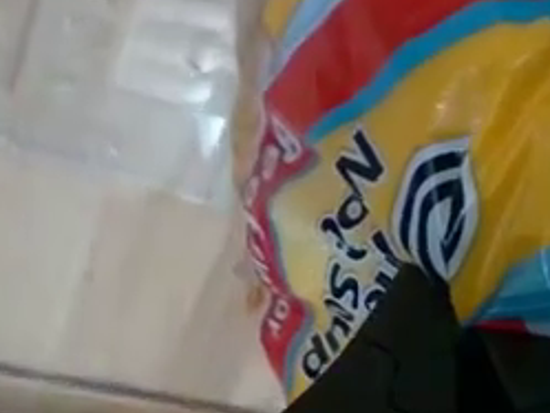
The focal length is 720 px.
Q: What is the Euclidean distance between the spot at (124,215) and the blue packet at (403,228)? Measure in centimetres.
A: That's roughly 17.1 centimetres.
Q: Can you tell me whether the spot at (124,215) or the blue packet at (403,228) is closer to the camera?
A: Going with the blue packet at (403,228).
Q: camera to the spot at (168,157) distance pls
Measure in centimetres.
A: Estimated at 24.4 centimetres.
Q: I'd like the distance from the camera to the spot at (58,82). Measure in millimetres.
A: Roughly 227 millimetres.
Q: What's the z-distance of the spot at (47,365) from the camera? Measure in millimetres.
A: It's 290 millimetres away.
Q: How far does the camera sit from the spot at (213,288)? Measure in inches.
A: Estimated at 10.8 inches.
